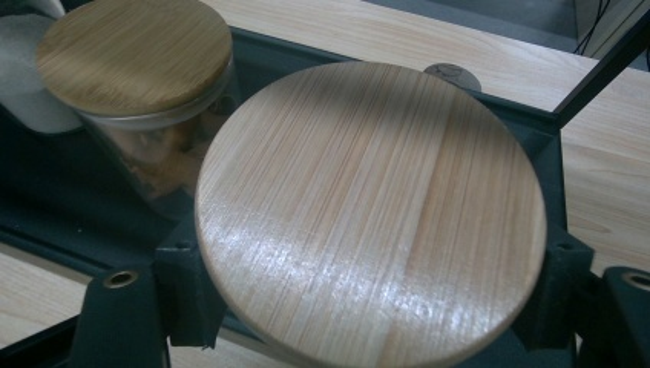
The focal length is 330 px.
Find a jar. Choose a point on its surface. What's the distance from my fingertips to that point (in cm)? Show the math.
Where the fingertips would meet: pixel (350, 209), depth ≈ 11.2 cm
Jar: pixel (134, 55), depth ≈ 11.9 cm
Ahead = object depth − fingertip depth = 11.9 − 11.2 = 0.7 cm
Right of the fingertips ≈ -7.7 cm
Down from the fingertips ≈ -5.5 cm
Straight-line distance = √(ahead² + right² + down²) = √(0.7² + (-7.7)² + (-5.5)²) = 9.5 cm
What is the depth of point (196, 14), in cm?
13.4
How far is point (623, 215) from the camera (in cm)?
21.8
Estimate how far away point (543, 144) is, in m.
0.228
